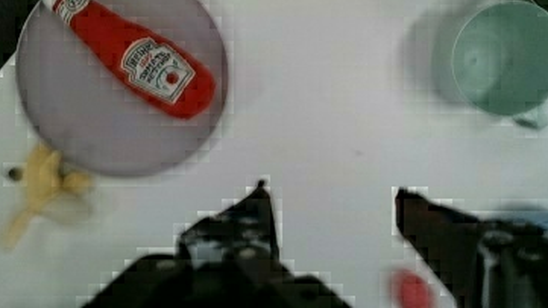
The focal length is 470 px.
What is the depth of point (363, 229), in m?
0.556
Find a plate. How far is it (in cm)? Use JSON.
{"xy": [93, 132], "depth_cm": 52.9}
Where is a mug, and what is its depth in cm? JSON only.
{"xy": [507, 58], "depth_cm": 52.5}
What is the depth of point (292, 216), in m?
0.553
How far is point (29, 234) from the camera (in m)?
0.548
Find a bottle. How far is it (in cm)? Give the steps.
Position in the image: (134, 64)
Edges: (111, 72), (140, 26)
Span in pixels = √((140 − 111)² + (72 − 26)²) = 54 px
True span ≈ 5.7 cm
Depth = focal length × true span / span in pixels = 470 × 5.7 / 54 = 49.6 cm
